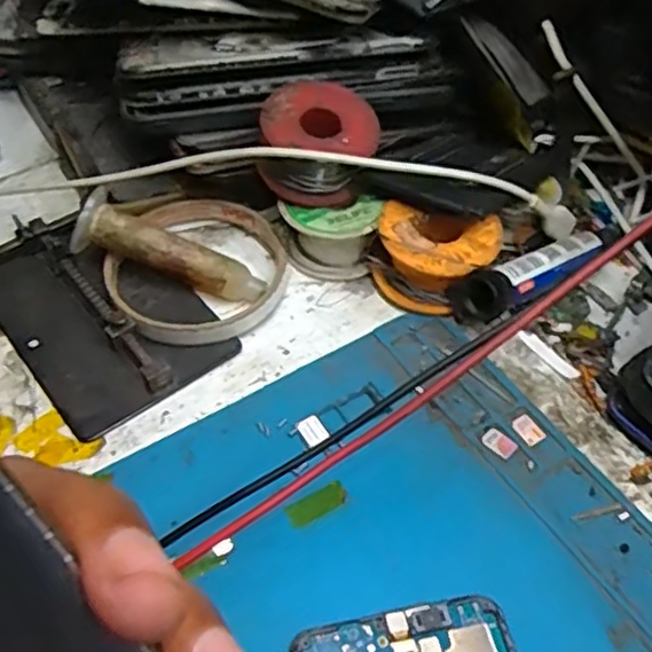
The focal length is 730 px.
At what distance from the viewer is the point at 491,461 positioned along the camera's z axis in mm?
287

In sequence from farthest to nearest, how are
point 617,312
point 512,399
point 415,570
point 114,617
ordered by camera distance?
1. point 617,312
2. point 512,399
3. point 415,570
4. point 114,617

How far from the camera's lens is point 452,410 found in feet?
0.985

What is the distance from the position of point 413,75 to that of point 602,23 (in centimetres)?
10.0

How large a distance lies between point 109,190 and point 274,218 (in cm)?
8.0

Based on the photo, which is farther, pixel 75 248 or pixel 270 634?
pixel 75 248

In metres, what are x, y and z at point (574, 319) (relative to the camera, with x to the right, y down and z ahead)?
(0.113, -0.003, 0.337)

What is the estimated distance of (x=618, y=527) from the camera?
0.271 meters

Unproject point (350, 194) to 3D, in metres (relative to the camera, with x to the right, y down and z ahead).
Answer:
(0.011, -0.061, 0.342)

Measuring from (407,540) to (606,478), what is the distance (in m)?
0.084

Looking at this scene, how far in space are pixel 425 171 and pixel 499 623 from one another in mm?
185

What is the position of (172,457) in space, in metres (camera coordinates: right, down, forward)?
(-0.060, 0.052, 0.282)

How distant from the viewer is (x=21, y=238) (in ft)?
1.140

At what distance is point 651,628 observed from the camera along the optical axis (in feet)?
0.813

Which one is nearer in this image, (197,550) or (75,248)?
(197,550)

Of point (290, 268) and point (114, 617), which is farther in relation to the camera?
point (290, 268)

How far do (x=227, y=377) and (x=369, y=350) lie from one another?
0.208 ft

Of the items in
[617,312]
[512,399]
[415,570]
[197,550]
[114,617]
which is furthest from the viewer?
[617,312]

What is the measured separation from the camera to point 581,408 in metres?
0.307

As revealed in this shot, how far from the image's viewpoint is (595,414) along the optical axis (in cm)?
30.6

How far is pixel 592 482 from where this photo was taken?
0.283 meters

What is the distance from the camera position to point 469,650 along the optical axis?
235 millimetres

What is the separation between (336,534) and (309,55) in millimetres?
219
